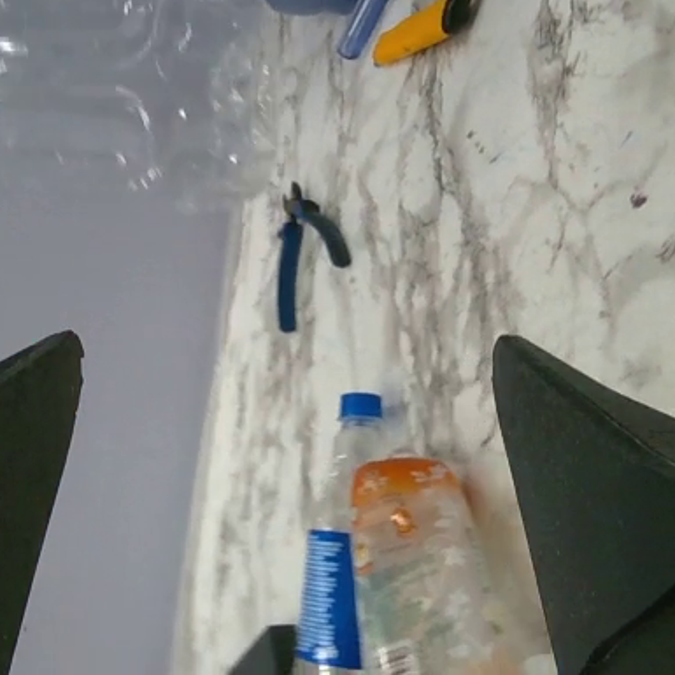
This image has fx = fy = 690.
Question: What's the distance from my viewpoint to the blue-capped bottle at (330, 644)?
1. 187mm
2. 411mm
Answer: 2

Question: What's the sideways correction so the jaws line up with the blue-capped bottle at (330, 644)?
Answer: right by 14mm

